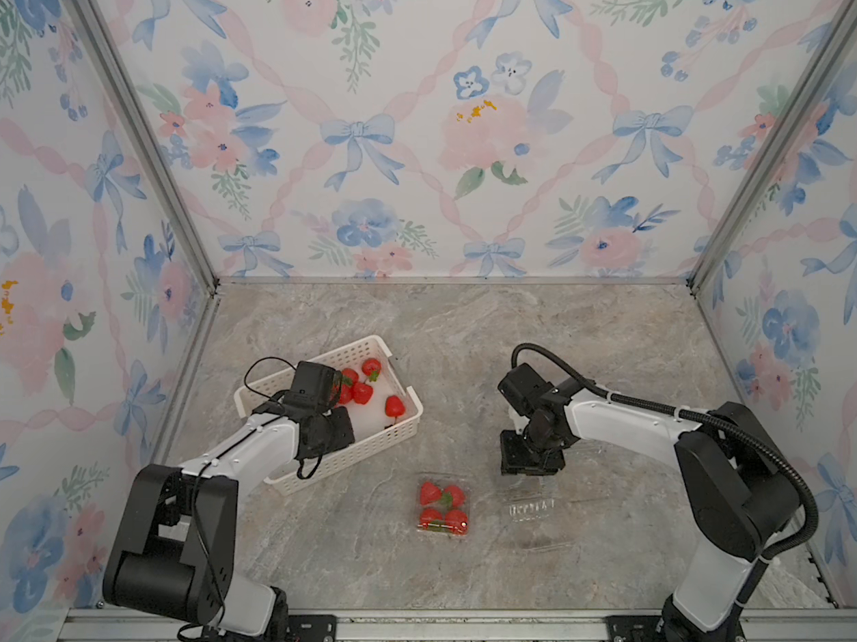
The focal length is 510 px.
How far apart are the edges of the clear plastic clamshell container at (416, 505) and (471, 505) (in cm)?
9.8
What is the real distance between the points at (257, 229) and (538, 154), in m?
0.64
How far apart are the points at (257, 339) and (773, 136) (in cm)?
110.9
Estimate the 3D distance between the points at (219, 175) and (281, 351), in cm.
38.4
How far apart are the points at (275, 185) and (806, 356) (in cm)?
107.3
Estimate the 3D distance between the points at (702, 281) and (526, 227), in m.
0.47
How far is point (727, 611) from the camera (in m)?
0.62
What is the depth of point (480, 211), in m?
1.12
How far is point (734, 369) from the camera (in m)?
1.14
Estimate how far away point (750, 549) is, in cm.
48.1
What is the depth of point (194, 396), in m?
1.04
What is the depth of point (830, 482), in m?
0.86
